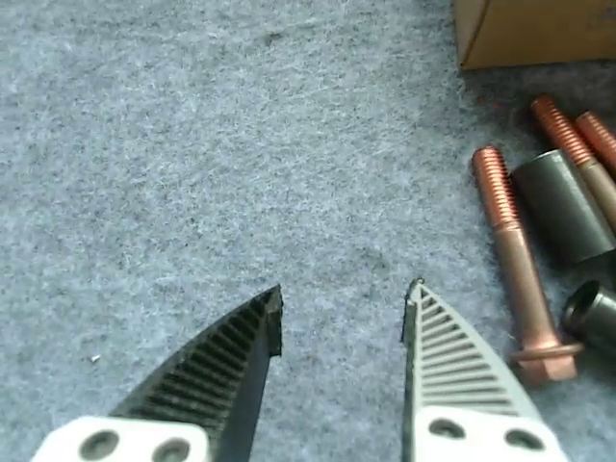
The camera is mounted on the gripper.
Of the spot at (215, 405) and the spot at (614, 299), the spot at (215, 405) is higher.
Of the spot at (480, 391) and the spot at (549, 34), the spot at (480, 391) is higher.
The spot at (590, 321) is 0.016 m above the table.
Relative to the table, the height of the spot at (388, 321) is 0.000 m.
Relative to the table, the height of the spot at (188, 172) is 0.000 m.
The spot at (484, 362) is 0.048 m above the table.
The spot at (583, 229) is 0.015 m above the table.
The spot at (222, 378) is 0.056 m above the table.
